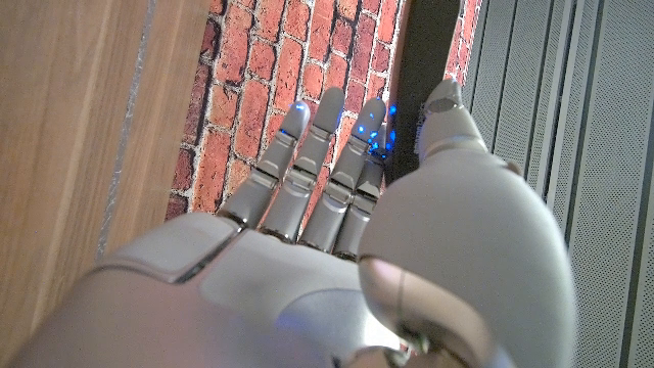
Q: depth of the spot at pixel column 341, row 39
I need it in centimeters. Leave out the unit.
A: 65.3
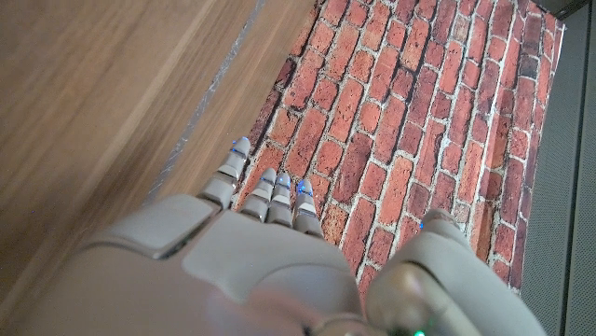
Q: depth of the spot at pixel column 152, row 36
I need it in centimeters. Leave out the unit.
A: 14.5
